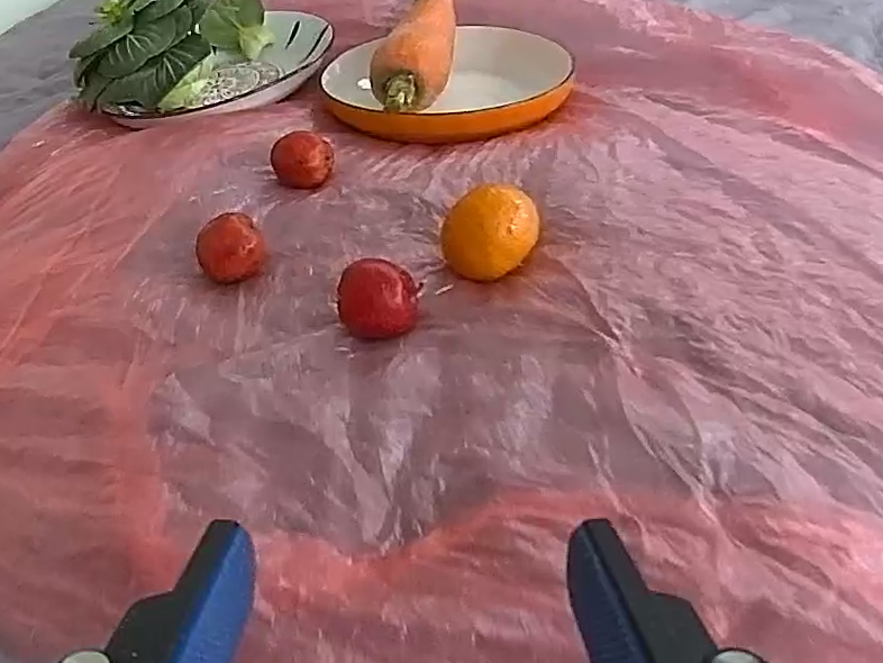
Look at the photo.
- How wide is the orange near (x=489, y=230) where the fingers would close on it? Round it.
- 5 centimetres
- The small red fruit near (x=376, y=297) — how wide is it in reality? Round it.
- 3 centimetres
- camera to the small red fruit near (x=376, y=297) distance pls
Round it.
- 27 centimetres
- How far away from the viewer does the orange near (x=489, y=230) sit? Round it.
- 29 centimetres
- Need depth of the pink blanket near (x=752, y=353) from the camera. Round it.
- 25 centimetres
